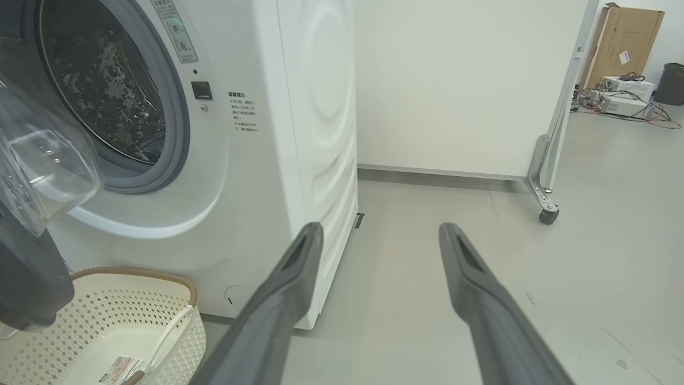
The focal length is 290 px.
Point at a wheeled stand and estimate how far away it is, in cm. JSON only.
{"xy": [548, 215], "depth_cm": 92.6}
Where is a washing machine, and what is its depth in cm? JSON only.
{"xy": [197, 78], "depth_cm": 35.5}
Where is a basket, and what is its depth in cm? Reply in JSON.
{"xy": [103, 369], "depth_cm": 53.4}
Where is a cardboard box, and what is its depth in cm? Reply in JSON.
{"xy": [629, 26], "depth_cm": 242.3}
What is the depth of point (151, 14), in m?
0.323
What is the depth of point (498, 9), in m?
0.790
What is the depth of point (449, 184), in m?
1.172
